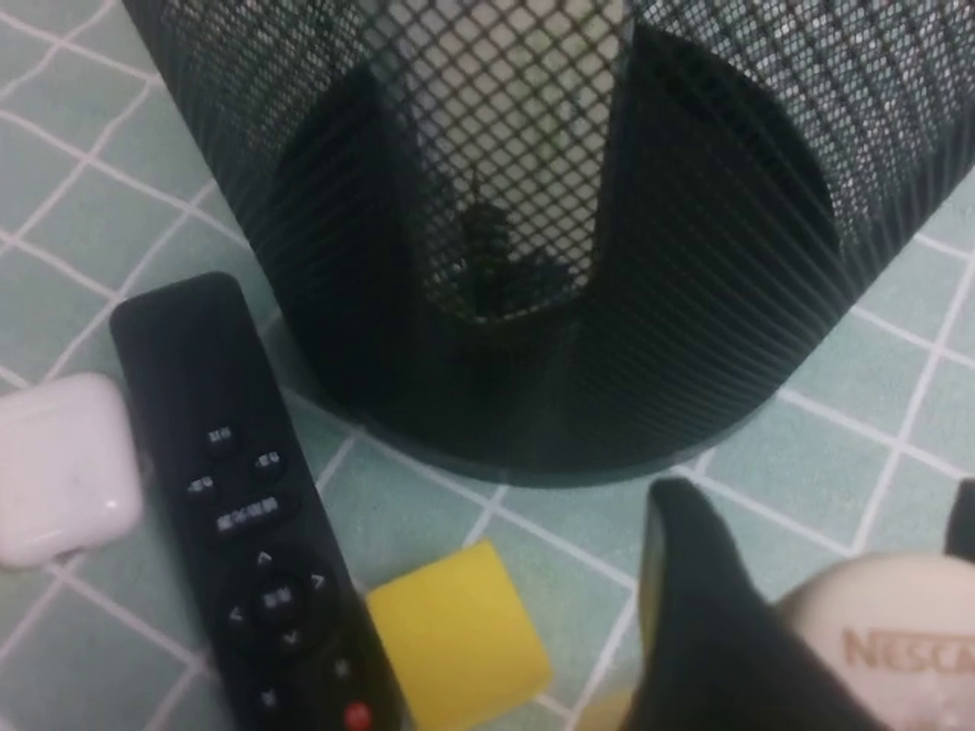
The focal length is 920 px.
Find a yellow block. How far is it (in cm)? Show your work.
Position in the image: (459, 634)
Edges: (395, 671), (526, 612)
Size in pixels = sqrt((526 - 395)^2 + (671 - 612)^2) = 144 px
Physical size ≈ 3.7 cm
Depth = focal length * physical size / size in pixels = 920 * 3.7 / 144 = 23.6 cm
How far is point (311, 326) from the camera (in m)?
0.256
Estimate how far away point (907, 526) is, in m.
0.287
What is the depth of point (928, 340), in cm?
31.9
